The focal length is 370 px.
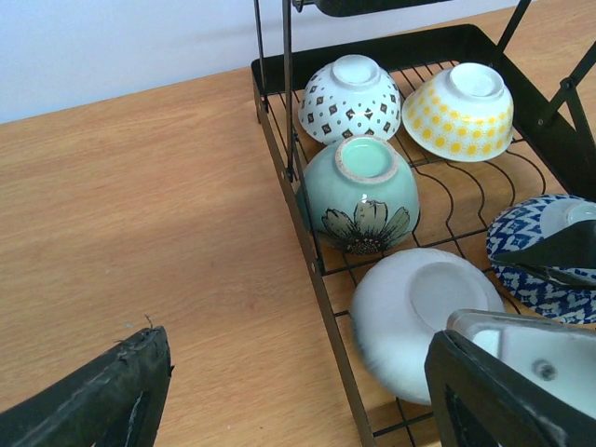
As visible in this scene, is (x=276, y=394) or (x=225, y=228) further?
(x=225, y=228)

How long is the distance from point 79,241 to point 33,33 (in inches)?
8.99

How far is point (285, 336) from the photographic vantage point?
12.45 inches

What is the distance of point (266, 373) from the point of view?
30.1 cm

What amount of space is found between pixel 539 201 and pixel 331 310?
205 mm

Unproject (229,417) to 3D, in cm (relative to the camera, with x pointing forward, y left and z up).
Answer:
(28.4, 5.1, -15.5)

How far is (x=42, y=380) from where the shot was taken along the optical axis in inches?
11.73

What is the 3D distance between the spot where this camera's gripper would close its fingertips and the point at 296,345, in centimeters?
22.9

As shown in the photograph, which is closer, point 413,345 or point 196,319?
point 413,345

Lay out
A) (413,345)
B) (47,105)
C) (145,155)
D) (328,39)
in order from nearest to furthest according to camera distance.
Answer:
(413,345)
(145,155)
(47,105)
(328,39)

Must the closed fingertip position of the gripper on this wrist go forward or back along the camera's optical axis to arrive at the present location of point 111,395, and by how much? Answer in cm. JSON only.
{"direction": "back", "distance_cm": 2.8}

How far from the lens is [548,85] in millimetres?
479

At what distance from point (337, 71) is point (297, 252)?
18.8 centimetres

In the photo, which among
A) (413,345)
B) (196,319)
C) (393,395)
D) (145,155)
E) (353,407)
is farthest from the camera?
(145,155)

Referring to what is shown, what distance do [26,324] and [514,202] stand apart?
0.483m

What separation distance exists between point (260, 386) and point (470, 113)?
0.320 m

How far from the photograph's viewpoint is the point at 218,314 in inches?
12.84

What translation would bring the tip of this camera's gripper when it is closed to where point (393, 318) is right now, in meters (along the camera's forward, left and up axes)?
(0.150, -0.066, -0.032)

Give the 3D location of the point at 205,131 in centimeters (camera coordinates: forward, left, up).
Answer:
(44.0, 10.8, 10.8)

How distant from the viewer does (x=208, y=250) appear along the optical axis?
1.178 ft

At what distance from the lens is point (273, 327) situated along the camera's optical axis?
1.050 feet

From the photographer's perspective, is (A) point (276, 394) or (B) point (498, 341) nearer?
(B) point (498, 341)

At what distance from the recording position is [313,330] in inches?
12.56

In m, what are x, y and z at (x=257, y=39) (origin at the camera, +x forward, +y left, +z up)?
(0.478, 0.049, 0.239)

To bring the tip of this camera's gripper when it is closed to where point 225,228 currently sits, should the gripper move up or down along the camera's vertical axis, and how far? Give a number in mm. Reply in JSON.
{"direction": "up", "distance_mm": 26}

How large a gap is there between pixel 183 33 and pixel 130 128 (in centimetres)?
13.2

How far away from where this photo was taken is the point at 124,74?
454 millimetres
